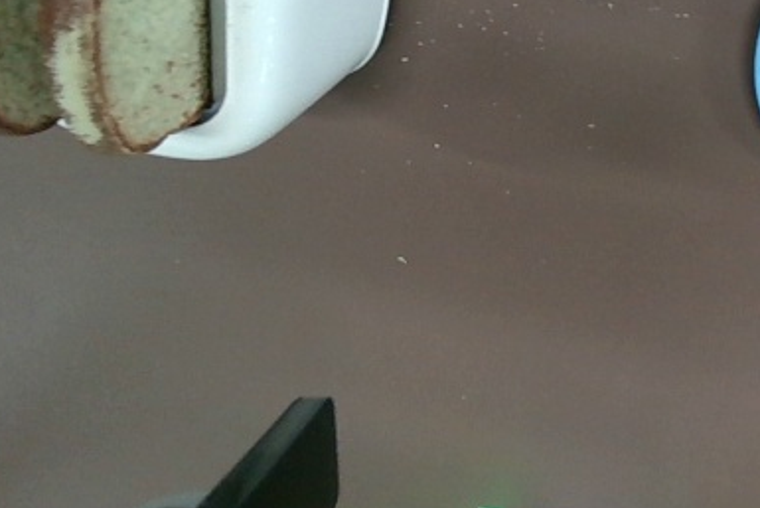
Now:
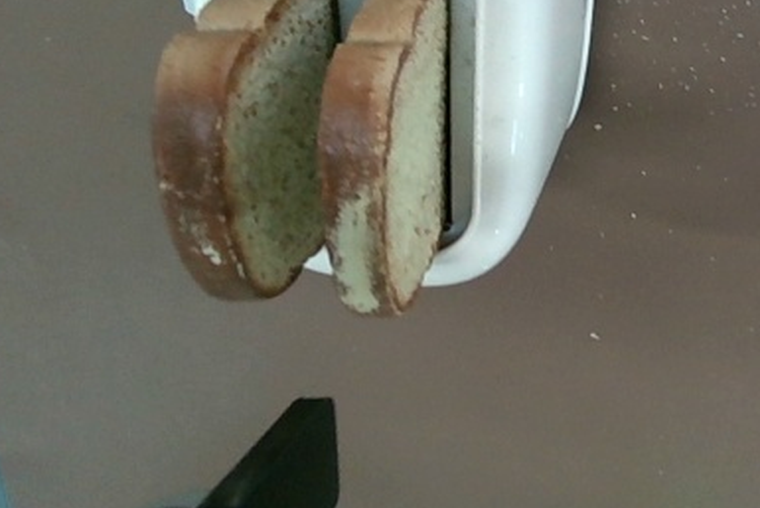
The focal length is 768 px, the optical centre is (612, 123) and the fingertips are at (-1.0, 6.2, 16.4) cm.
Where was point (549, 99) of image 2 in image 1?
[310, 2]
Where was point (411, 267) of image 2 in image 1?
[146, 117]
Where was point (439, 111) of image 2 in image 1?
out of view
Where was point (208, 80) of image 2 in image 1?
out of view
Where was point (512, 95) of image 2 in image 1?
out of view
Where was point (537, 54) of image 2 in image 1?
out of view
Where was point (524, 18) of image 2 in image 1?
out of view
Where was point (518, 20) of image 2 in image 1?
out of view
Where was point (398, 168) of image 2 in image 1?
[123, 20]
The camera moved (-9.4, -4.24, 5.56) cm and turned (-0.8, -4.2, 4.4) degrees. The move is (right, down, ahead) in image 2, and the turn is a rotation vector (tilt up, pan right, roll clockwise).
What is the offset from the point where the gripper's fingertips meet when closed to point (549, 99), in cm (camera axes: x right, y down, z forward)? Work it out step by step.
In image 1: (310, 2)
Lens distortion: small
With the camera's turn undone = (310, 2) rotated by (0.8, 4.2, -4.4) degrees = (364, 15)
Shift in x = 364 - 549 = -185 px
Pixels from centre = 364 - 612 = -248 px
Depth = (focal length * move right - pixels from centre * move ahead) / shift = (768 * (-9.4) - (-248) * 5.56) / (-185) = (-7219.2 - (-1378.88)) / (-185) = -5840.32 / (-185) = 31.6 cm
Right of the camera = (x - centre x) * depth / focal length = (549 - 612) * 31.6 / 768 = -2.6 cm
Down from the camera = (y - centre y) * depth / focal length = (99 - 123) * 31.6 / 768 = -1.0 cm
Offset = (right, down, depth) - fingertips = (-2.6, -1.0, 31.6) - (-1.0, 6.2, 16.4) = (-1.6, -7.2, 15.2) cm
Between the fingers? no
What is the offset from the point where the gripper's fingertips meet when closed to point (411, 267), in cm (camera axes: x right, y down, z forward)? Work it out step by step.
In image 1: (146, 117)
Lens distortion: small
With the camera's turn undone = (146, 117) rotated by (0.8, 4.2, -4.4) degrees = (220, 139)
Shift in x = 220 - 411 = -191 px
Pixels from centre = 220 - 612 = -392 px
Depth = (focal length * move right - pixels from centre * move ahead) / shift = (768 * (-9.4) - (-392) * 5.56) / (-191) = (-7219.2 - (-2179.52)) / (-191) = -5039.68 / (-191) = 26.4 cm
Right of the camera = (x - centre x) * depth / focal length = (411 - 612) * 26.4 / 768 = -6.9 cm
Down from the camera = (y - centre y) * depth / focal length = (267 - 123) * 26.4 / 768 = 5.0 cm
Offset = (right, down, depth) - fingertips = (-6.9, 5.0, 26.4) - (-1.0, 6.2, 16.4) = (-5.9, -1.2, 10.0) cm
Between the fingers? no
